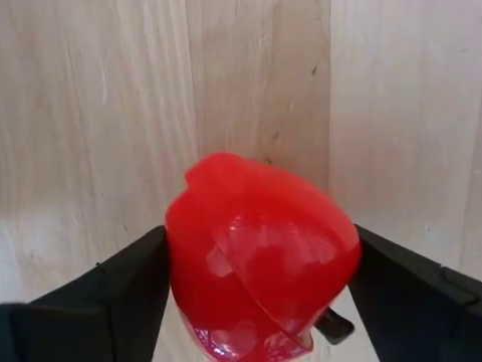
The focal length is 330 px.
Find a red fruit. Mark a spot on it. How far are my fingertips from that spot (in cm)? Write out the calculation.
Where the fingertips would meet: pixel (256, 237), depth ≈ 10.9 cm
Red fruit: pixel (259, 255), depth ≈ 7.4 cm
Forward = object depth - fingertip depth = 7.4 - 10.9 = -3.5 cm
Right of the fingertips ≈ -0.3 cm
Down from the fingertips ≈ -0.2 cm
Distance = sqrt(forward^2 + right^2 + down^2) = sqrt((-3.5)^2 + (-0.3)^2 + (-0.2)^2) = 3.5 cm
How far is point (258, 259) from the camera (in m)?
0.07
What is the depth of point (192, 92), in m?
0.12
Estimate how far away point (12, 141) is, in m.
0.13
